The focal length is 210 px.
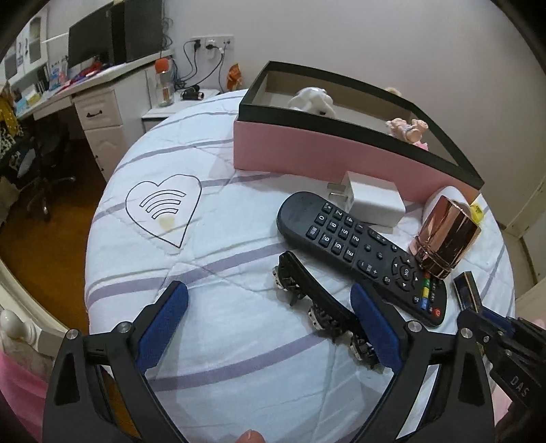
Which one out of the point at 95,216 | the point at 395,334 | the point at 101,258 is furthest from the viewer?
the point at 95,216

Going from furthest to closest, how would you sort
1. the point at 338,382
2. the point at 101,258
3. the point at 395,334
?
the point at 101,258 → the point at 338,382 → the point at 395,334

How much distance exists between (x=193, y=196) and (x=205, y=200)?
0.01 meters

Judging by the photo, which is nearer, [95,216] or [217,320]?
[217,320]

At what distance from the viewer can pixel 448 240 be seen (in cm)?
10.7

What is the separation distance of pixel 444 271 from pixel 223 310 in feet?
0.51

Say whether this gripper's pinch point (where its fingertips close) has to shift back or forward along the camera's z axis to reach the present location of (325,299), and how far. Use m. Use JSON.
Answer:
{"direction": "back", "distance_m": 0.032}

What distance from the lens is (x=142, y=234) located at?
12.2 centimetres

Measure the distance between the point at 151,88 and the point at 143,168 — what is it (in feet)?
3.23

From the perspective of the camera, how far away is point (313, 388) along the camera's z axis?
0.265 ft

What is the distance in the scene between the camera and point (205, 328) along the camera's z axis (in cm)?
9.5

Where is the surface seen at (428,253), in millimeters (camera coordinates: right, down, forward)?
(117, 22, 120)

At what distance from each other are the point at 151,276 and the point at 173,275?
0.049 feet

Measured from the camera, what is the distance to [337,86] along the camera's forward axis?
0.946 ft

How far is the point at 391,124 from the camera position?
220 mm

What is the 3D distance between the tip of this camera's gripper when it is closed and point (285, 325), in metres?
0.04

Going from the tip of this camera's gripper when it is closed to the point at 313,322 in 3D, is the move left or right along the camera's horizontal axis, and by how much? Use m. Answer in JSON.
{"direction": "right", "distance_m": 0.024}

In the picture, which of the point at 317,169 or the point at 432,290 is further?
the point at 317,169

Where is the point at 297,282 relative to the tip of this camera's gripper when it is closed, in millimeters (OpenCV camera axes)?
(16, -4, -24)

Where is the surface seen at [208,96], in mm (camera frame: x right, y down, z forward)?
(-314, -677, 939)

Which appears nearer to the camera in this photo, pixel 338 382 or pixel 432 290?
pixel 338 382

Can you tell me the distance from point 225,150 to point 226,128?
0.153 ft

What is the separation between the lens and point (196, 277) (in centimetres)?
11.1

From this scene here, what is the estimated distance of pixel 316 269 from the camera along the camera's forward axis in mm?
124

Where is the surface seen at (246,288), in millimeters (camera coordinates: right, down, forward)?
(-11, 35, 112)

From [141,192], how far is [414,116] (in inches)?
16.84

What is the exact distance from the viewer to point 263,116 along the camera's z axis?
13.8 centimetres
